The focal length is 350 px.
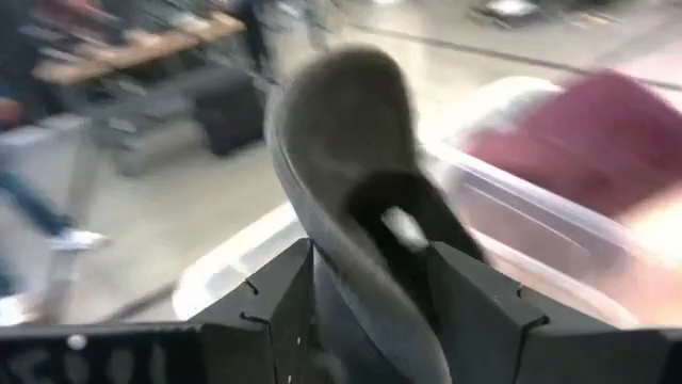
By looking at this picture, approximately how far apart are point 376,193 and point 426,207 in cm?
2.3

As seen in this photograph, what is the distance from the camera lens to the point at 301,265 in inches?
3.31

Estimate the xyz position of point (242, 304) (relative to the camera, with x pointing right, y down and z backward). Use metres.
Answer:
(-0.019, 0.020, -0.064)

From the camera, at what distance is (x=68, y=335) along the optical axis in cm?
3.5

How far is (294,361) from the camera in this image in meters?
0.079

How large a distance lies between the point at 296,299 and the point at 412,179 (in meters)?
0.091

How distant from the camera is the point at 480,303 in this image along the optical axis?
7.5cm

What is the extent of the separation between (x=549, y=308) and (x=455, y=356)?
3.1cm

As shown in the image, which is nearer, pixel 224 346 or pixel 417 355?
pixel 224 346

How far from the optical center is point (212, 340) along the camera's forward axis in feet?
0.120

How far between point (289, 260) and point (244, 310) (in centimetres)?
2.6

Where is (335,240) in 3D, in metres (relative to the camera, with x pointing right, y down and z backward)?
(-0.003, 0.014, -0.104)

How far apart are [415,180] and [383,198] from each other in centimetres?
1.6

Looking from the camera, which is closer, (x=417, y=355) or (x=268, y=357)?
(x=268, y=357)

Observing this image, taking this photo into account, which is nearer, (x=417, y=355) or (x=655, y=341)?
(x=655, y=341)

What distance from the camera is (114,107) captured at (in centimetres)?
223.5

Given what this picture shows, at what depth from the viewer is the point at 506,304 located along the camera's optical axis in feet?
0.223

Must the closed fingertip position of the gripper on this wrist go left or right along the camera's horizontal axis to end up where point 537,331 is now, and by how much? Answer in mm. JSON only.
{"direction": "right", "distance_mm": 23}

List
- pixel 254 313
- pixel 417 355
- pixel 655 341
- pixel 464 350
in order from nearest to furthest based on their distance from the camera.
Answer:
1. pixel 655 341
2. pixel 254 313
3. pixel 464 350
4. pixel 417 355

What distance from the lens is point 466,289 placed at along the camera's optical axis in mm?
81

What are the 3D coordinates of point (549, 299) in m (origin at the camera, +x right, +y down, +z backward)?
(0.042, 0.021, -0.070)

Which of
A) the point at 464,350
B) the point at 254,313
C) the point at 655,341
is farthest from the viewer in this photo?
the point at 464,350

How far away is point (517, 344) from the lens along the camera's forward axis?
0.207 feet

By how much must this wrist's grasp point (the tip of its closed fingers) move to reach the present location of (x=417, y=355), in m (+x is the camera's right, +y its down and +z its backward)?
(0.013, 0.032, 0.000)

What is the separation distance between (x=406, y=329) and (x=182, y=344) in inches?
3.28

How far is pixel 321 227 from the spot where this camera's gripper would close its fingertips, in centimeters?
2.0
